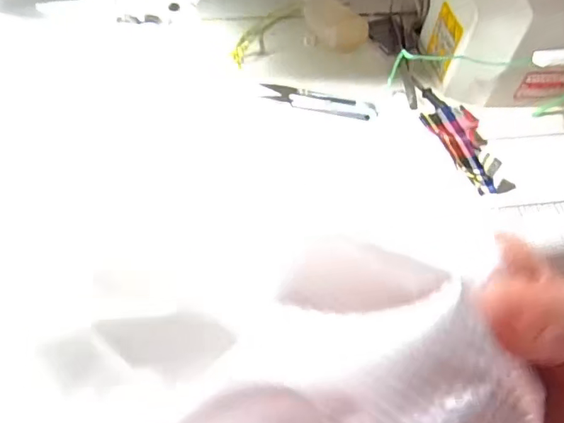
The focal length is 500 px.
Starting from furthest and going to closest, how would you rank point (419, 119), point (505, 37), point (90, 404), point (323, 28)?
point (323, 28) > point (419, 119) > point (505, 37) > point (90, 404)

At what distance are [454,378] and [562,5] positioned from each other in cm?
33.8

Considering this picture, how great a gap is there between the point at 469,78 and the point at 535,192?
108mm

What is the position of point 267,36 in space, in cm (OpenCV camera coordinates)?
(-1.3, -16.1, 46.2)

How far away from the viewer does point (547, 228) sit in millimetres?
368

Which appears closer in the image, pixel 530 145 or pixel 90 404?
pixel 90 404

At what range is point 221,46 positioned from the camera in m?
0.446

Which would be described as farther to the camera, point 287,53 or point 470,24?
point 287,53

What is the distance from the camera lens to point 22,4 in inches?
15.73

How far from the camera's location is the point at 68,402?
0.237 meters

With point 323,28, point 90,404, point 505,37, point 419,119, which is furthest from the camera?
point 323,28

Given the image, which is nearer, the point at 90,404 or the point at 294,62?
the point at 90,404

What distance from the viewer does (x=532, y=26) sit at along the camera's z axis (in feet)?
1.204

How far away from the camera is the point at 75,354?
0.790 ft

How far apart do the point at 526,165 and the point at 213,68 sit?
269 mm

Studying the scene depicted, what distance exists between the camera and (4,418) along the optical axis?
227 millimetres

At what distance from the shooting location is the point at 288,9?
0.477 meters

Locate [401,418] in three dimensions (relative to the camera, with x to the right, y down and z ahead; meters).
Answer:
(0.030, 0.051, 0.124)

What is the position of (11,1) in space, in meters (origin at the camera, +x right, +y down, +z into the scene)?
(-0.214, -0.166, 0.396)

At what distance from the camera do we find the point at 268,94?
1.395 ft

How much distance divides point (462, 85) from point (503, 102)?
0.136 ft

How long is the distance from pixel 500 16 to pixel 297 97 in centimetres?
16.3

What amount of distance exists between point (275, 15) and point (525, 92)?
23.3 centimetres
